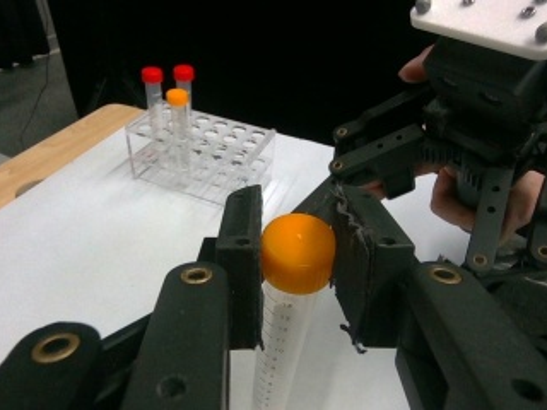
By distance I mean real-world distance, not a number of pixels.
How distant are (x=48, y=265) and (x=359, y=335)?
1.138 feet

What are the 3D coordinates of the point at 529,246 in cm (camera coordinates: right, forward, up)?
(10.0, 14.8, -1.6)

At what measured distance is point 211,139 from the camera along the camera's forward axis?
0.416 metres

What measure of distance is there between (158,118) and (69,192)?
135 mm

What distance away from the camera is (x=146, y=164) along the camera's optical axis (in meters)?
0.468

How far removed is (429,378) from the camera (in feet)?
0.232

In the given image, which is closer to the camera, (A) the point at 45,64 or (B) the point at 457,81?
(B) the point at 457,81

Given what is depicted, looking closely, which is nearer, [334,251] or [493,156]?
[334,251]

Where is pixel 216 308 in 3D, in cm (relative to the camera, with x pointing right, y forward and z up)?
(-1.0, 6.4, -1.8)

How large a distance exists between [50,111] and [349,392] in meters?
1.980

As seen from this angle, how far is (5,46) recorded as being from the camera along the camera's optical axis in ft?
6.586

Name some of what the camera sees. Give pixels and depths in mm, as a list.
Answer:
- orange-capped tube [294,255]: 96 mm

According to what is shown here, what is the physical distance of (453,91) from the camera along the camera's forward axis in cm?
17.6

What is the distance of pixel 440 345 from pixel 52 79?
8.142 feet

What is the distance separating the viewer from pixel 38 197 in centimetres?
41.3

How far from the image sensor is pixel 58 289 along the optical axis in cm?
32.4

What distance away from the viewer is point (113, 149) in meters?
0.502

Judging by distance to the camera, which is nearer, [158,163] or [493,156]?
[493,156]
